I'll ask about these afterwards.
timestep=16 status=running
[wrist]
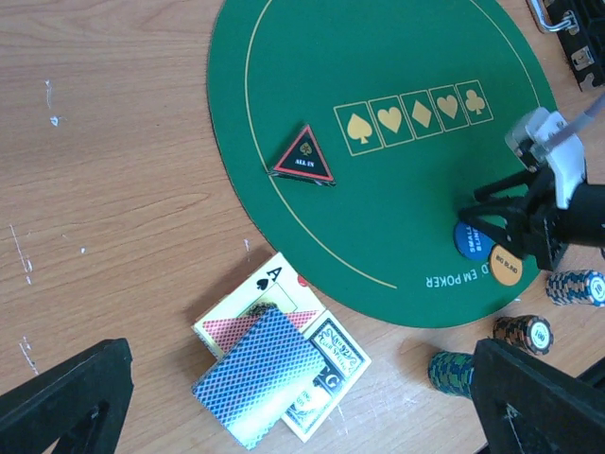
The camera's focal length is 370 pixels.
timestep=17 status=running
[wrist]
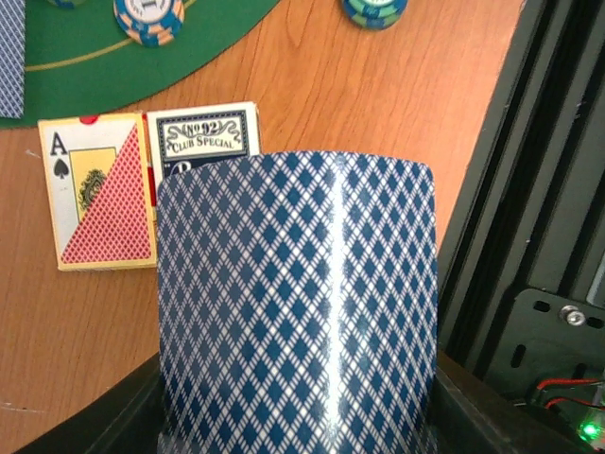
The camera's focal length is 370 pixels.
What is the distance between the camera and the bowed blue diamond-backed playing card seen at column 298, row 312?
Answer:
5.9 cm
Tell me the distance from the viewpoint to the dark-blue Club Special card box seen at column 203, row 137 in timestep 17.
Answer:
21.6 cm
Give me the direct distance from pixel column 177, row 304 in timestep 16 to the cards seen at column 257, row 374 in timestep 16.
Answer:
8.6 cm
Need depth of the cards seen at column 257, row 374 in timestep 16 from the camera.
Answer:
27.6 cm
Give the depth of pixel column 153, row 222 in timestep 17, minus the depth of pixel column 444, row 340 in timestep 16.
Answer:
-16.4 cm
